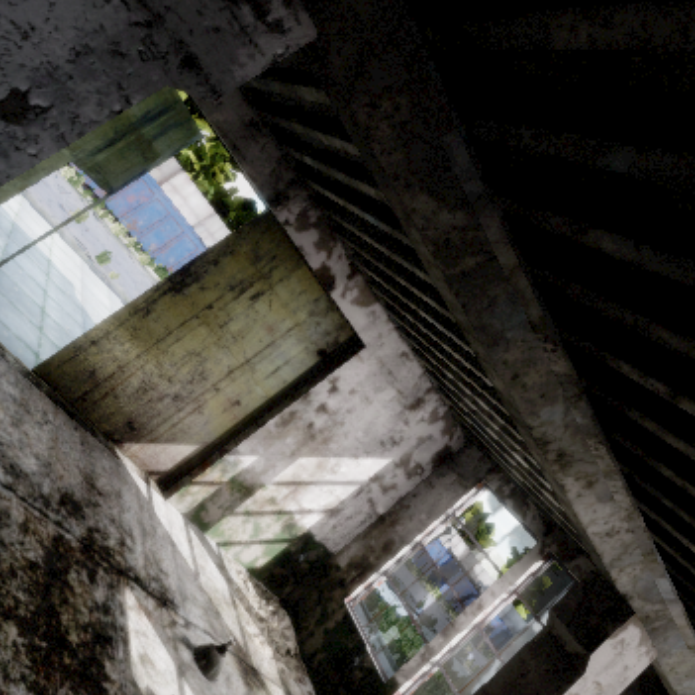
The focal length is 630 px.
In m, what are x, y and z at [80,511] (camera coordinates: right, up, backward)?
(-2.95, -1.82, -7.90)

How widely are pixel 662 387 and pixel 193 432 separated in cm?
841

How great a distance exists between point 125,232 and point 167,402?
18307mm

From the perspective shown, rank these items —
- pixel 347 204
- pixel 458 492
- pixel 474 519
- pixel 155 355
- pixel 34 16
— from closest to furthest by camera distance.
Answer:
pixel 34 16
pixel 347 204
pixel 155 355
pixel 458 492
pixel 474 519

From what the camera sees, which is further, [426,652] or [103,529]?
[426,652]

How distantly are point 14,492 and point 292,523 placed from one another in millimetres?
5480

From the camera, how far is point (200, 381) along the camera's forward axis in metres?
10.3

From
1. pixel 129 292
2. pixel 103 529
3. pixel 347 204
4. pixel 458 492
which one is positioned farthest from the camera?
pixel 129 292

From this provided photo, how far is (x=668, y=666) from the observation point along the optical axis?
20.2ft

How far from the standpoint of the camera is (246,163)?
8.87 metres

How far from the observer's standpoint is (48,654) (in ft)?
19.0

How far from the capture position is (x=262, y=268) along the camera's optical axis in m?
9.88

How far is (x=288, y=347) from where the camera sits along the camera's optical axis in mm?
10574

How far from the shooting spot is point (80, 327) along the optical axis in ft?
43.6

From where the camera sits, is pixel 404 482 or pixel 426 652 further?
pixel 404 482

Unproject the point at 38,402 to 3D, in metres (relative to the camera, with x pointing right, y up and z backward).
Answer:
(-3.89, -0.66, -8.92)

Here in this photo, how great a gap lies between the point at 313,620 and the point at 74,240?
40.7ft

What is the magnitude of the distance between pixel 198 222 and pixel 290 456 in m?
27.3

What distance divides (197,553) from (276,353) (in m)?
3.18

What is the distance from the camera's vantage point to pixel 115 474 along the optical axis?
955 cm

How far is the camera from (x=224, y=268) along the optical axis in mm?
9679

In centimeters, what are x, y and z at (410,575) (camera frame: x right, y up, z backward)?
(396, -1316, -3821)

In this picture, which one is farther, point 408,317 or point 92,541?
point 408,317
